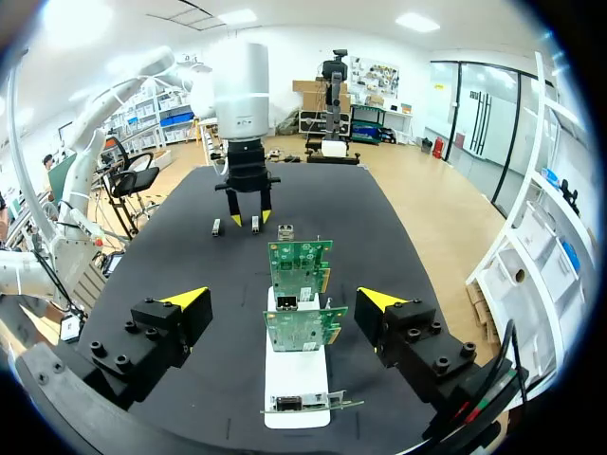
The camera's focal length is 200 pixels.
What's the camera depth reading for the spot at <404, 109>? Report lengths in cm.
The camera is 345 centimeters from the spot at <404, 109>.
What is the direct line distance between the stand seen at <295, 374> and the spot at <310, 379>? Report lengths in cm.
That's roughly 2 centimeters.
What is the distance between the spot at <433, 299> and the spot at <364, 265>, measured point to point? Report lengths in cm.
My estimate is 16 centimeters.
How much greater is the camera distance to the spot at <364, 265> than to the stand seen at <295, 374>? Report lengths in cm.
Close to 15 centimeters.
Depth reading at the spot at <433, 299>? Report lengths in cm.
Maybe 28 centimeters.
